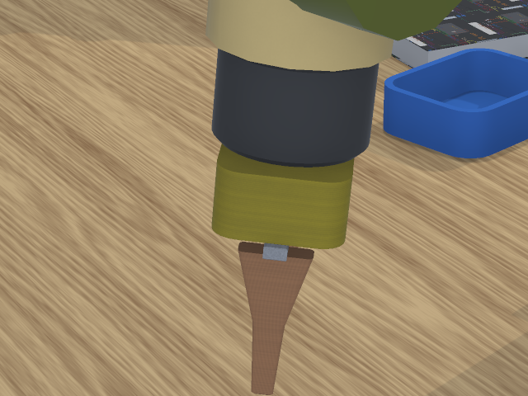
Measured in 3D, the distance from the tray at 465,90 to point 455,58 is 4 cm.
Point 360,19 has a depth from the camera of 70 cm.
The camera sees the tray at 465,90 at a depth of 144 cm.
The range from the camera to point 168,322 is 108 cm.
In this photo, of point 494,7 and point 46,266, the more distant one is point 494,7.
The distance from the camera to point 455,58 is 142 cm.
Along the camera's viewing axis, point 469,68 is 144 cm out.
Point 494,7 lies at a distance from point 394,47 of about 12 cm.
